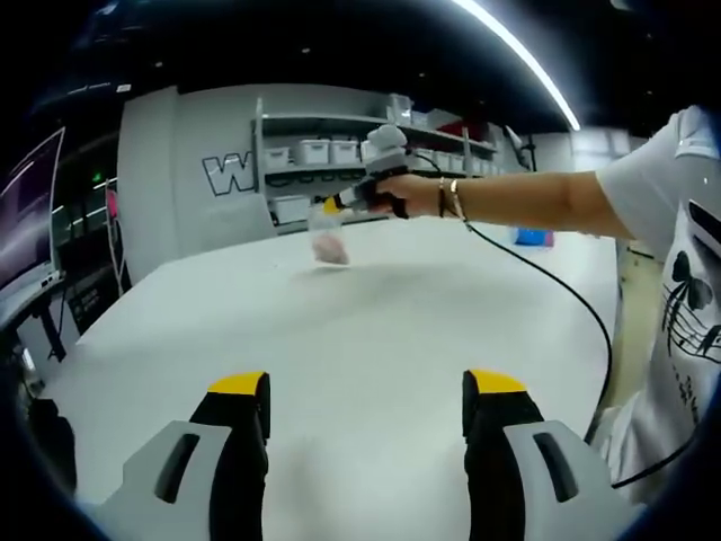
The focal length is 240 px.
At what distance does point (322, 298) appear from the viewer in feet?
1.149

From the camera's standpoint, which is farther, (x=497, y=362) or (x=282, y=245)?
(x=282, y=245)

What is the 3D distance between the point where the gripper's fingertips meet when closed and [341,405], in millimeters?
56

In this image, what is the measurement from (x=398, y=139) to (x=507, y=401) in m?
0.359

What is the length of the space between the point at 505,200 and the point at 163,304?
621 mm

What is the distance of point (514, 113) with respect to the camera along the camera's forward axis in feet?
12.584

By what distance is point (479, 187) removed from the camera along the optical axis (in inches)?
11.50

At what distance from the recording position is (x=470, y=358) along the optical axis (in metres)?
0.186

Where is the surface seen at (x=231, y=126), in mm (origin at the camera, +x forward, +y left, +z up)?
(2356, 1755, 1894)

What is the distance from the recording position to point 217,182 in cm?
247.0

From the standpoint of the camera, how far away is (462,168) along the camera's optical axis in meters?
3.665

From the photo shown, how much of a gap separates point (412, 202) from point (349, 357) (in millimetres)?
243

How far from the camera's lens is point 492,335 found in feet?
0.700

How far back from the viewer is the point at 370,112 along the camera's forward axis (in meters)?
3.374

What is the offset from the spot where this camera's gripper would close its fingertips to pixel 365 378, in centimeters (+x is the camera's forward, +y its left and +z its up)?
(5.6, -0.3, -3.6)

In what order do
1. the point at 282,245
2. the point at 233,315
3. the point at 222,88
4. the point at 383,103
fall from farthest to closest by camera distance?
the point at 383,103 > the point at 222,88 > the point at 282,245 > the point at 233,315

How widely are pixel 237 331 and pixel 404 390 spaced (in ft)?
0.696

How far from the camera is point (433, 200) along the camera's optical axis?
0.324 m

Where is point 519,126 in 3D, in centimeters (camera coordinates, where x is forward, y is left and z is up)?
(411.7, -377.7, 351.6)

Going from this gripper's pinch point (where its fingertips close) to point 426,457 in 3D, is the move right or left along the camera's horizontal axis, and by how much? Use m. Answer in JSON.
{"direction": "right", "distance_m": 0.038}

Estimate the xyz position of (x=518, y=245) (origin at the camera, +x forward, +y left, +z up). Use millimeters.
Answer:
(586, -445, 75)

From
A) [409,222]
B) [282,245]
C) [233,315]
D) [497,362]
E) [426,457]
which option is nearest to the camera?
[426,457]

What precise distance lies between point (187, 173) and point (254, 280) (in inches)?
113.86

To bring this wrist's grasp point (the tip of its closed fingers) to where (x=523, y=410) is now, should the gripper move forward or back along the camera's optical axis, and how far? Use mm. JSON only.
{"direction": "back", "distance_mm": 60}

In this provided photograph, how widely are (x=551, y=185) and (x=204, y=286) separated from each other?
66.2cm

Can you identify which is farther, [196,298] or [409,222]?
[409,222]

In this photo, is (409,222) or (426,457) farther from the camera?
(409,222)
